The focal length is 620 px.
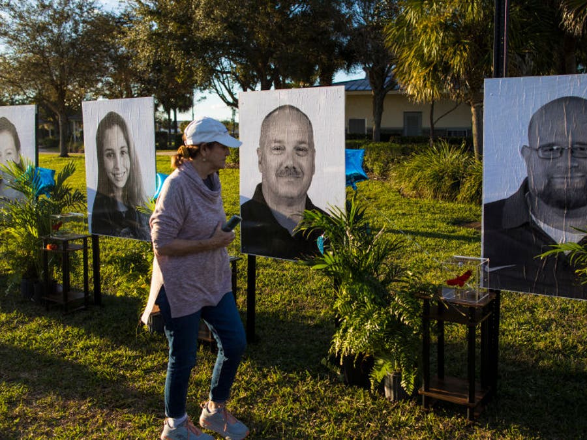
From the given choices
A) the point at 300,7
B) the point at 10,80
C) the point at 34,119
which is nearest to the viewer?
the point at 34,119

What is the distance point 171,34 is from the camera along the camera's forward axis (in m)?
23.4

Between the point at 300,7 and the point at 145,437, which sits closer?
the point at 145,437

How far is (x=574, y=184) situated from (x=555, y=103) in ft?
1.62

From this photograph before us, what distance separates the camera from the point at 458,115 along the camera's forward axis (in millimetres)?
27485

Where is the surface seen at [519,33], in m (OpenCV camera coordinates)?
(4.20, -3.47, 11.53)

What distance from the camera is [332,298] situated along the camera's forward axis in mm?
5959

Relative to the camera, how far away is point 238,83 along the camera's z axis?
26953mm

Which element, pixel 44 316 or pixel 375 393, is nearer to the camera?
pixel 375 393

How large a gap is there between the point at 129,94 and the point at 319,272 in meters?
32.9

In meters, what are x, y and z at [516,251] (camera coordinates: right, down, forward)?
(1.40, 0.20, 3.89)

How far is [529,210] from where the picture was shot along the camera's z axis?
3.84 meters

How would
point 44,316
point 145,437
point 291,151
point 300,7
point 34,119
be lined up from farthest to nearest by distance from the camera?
point 300,7 > point 34,119 > point 44,316 > point 291,151 > point 145,437

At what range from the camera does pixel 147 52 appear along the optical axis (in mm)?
23974

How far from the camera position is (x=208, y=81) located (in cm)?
2496

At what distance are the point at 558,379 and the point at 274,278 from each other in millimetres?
3495

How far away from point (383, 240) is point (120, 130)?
2.87 metres

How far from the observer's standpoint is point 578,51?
15409 mm

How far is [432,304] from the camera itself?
3.98 meters

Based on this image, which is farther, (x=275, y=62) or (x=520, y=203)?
(x=275, y=62)

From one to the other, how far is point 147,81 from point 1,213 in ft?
94.8

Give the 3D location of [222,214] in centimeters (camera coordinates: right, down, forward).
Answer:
(-38, -3, 334)

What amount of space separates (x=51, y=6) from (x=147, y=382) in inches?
1144
